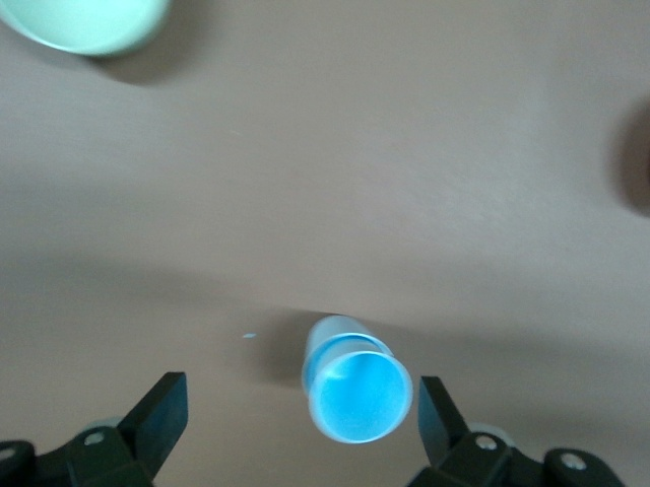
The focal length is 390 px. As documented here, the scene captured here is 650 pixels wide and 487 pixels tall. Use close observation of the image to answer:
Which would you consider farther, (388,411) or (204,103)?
(204,103)

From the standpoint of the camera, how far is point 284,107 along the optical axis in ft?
1.223

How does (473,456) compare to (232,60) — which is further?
(232,60)

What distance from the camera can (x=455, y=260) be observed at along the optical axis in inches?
16.34

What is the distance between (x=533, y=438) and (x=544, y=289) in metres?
0.181

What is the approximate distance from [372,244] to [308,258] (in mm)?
67

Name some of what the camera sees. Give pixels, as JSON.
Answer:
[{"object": "cup", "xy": [355, 391]}]

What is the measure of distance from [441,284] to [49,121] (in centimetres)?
40.7

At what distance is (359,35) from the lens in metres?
0.371

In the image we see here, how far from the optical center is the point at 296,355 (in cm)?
41.0

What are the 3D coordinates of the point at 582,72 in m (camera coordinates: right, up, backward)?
(0.261, 0.180, -0.401)

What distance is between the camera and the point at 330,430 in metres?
0.292

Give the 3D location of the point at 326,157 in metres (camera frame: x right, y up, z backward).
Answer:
(-0.002, 0.088, -0.384)

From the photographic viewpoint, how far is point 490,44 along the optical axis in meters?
0.386

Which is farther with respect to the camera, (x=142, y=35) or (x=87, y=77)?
(x=87, y=77)

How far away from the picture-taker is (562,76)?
15.71 inches

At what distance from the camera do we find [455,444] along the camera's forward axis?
11.0cm

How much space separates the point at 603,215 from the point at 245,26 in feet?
1.374
